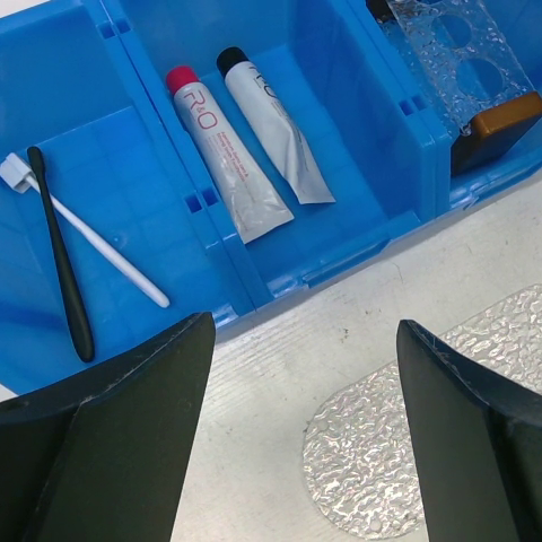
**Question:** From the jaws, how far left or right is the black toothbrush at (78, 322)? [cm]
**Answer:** It comes to 17.9 centimeters left.

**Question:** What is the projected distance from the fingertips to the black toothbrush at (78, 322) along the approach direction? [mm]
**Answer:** 101 millimeters ahead.

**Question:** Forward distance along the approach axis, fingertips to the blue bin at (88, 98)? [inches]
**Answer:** Close to 9.9 inches.

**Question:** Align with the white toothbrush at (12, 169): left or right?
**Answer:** Left, I think.

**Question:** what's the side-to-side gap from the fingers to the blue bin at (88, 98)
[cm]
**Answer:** 18.5 centimeters left, roughly.

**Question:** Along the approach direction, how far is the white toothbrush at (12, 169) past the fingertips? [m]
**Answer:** Around 0.203 meters forward.

